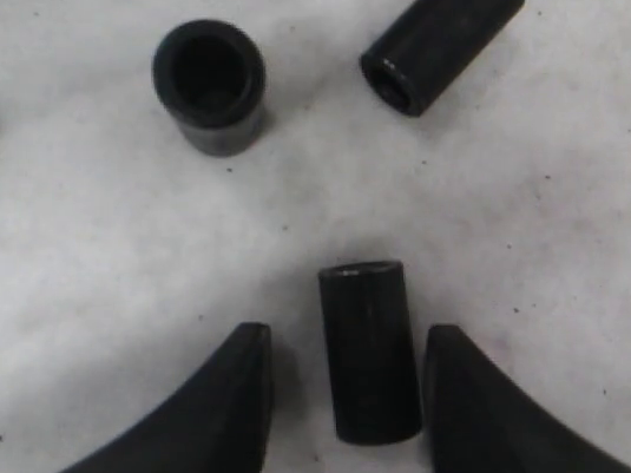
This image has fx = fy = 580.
(1) Quick one: depth of point (13, 81)? Spell it out.
Solution: One hundred twenty-one millimetres.
(2) The tipped sleeve @ (442, 31) — depth? Spell it out.
Solution: One hundred fourteen millimetres.
(3) Depth to the upright sleeve @ (208, 84), please. Spell it out.
Solution: One hundred ten millimetres.
